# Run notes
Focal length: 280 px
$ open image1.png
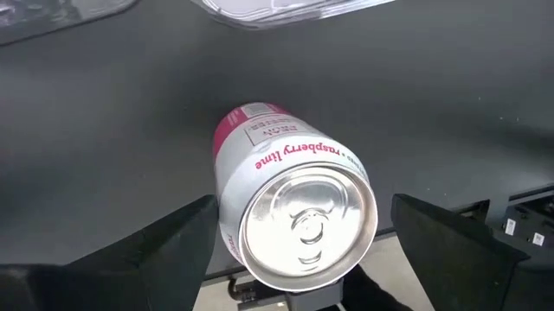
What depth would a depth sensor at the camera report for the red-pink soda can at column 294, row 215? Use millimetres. 105 mm
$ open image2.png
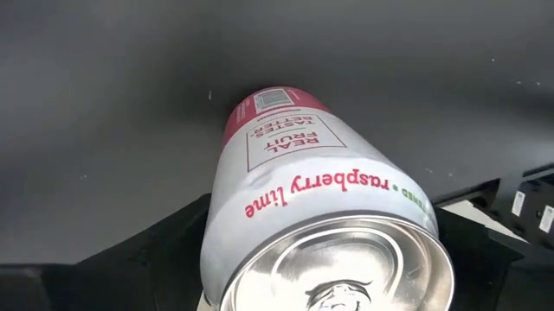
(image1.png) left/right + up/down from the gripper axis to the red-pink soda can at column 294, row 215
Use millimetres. left 4 mm, down 1 mm
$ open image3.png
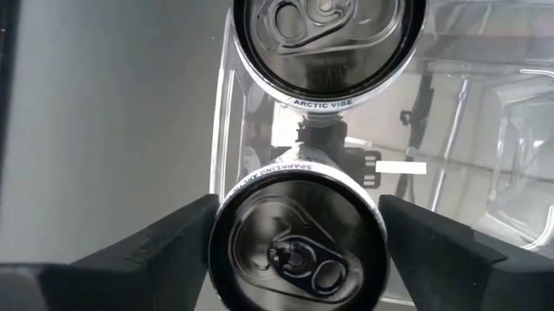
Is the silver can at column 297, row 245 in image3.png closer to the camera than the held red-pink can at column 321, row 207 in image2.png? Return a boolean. false
